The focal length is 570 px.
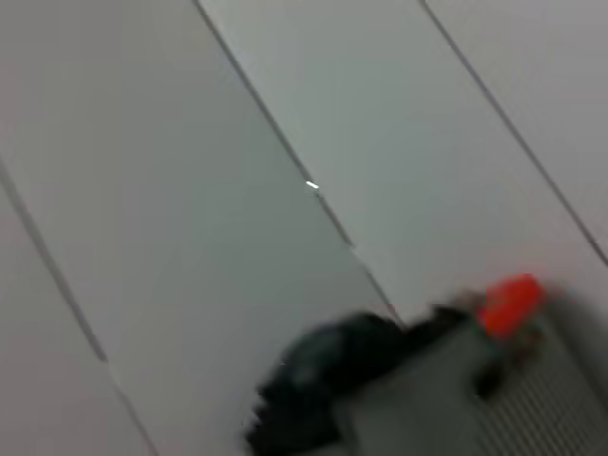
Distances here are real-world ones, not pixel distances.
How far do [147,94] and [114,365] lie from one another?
43.0 centimetres

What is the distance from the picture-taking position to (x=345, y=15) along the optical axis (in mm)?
734

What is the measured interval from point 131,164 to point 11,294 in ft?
0.805

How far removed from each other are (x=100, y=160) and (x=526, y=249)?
610 millimetres

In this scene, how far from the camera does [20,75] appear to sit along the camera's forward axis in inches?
35.06

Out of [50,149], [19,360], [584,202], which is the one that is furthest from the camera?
[50,149]

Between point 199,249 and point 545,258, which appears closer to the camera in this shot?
point 545,258

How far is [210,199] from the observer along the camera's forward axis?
0.879 m

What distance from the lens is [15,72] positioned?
890 millimetres

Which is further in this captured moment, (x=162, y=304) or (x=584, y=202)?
(x=162, y=304)

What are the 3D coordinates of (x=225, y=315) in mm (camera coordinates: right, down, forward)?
(-120, 123, 821)

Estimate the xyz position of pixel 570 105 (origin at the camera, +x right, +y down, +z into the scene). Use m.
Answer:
(0.247, -0.117, 0.551)

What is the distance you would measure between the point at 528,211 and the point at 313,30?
39.4 centimetres

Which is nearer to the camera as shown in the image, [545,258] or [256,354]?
[545,258]

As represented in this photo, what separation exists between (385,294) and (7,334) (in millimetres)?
527

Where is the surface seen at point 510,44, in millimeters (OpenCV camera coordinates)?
(201, -186, 581)

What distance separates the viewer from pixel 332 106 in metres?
0.837

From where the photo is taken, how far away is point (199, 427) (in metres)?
0.767

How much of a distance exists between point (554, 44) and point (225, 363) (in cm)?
56.1

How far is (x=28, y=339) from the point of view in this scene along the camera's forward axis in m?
0.750

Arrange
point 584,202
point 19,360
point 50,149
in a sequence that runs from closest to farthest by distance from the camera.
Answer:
point 584,202 → point 19,360 → point 50,149

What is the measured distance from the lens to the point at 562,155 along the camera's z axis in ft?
1.844

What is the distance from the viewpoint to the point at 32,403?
2.380 ft
